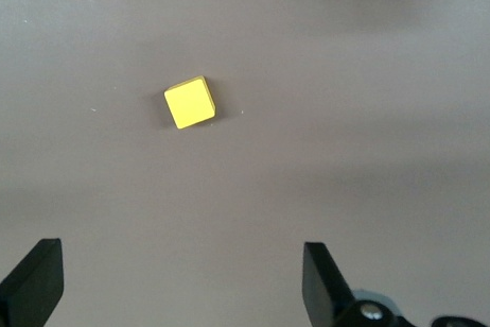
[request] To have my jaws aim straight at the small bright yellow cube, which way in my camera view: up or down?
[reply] Shift up.
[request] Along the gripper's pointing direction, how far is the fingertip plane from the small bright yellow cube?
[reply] Still 335 mm.
